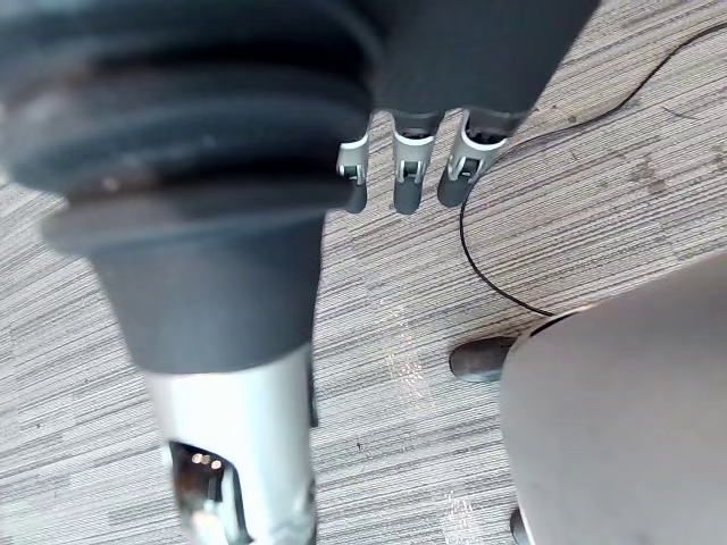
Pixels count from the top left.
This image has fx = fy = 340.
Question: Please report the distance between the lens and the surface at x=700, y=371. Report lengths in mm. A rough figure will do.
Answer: It's roughly 128mm from the lens.

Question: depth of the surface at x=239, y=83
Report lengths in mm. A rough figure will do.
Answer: The depth is 39mm.

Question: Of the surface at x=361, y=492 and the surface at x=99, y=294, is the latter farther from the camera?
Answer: Yes.

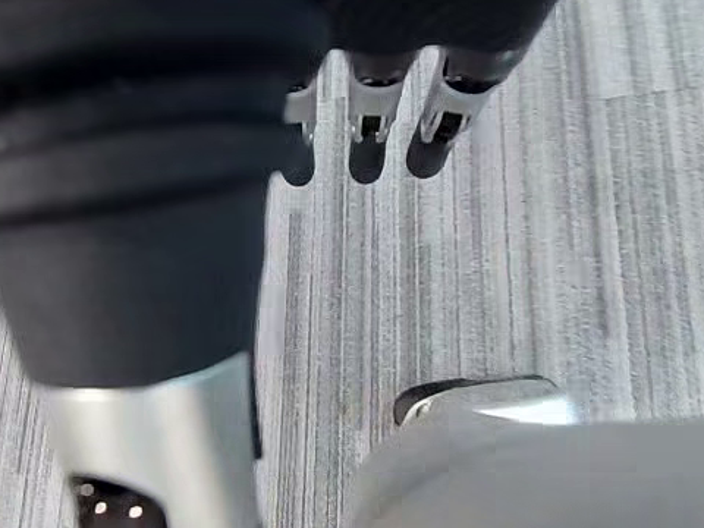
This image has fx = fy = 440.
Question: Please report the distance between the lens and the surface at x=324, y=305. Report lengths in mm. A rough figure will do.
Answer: It's roughly 700mm from the lens.

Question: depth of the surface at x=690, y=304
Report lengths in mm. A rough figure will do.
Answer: The depth is 589mm.

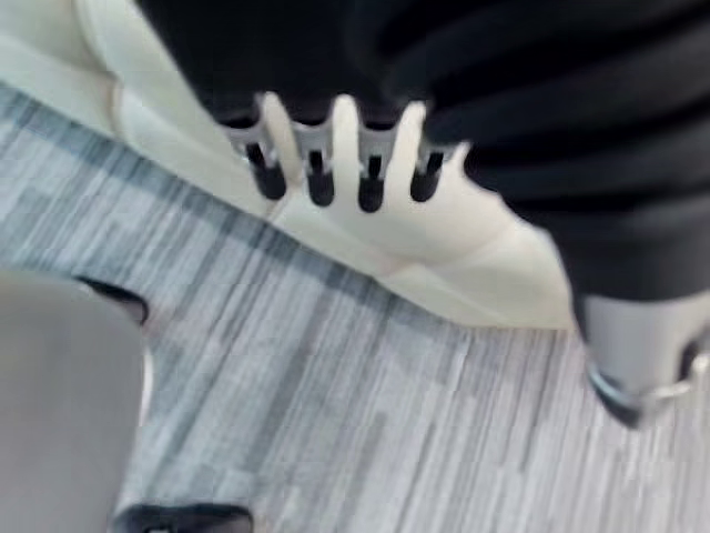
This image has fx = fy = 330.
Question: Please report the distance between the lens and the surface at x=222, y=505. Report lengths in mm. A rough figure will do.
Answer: It's roughly 560mm from the lens.

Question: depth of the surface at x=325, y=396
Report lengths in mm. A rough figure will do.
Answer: The depth is 645mm.

